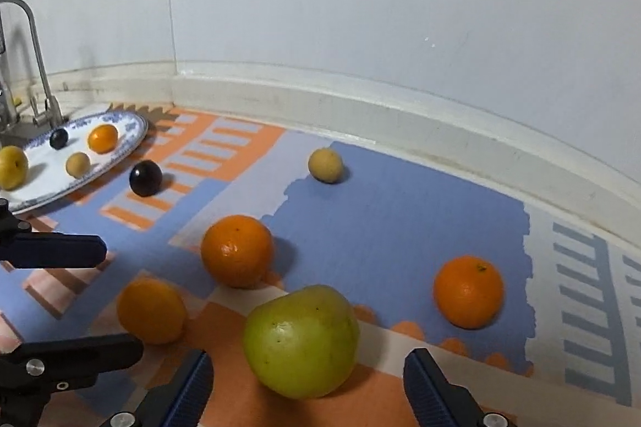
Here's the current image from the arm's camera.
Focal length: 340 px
With y pointing up, when moving the mouse from the large green fruit at (301, 338) to the curved steel faucet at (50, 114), is the vertical offset positive or negative? -> Positive.
To slide the curved steel faucet away from the large green fruit at (301, 338), which way should I push it, right or left, from the camera's view? -> Left.
If a level laser beam moves downward across the image from its top, which of the curved steel faucet or the large green fruit at (301, 338) does it cross first? -> The curved steel faucet.
To protect a centred gripper from the curved steel faucet, on which side should a bumper pad go, right or left? -> Left.
If both were identical tools, which would look larger to this wrist camera, the large green fruit at (301, 338) or the small dull yellow fruit at (326, 164)? -> The large green fruit.
Towing the large green fruit at (301, 338) and the curved steel faucet away from the lens together, is the large green fruit at (301, 338) the trailing one? -> Yes.
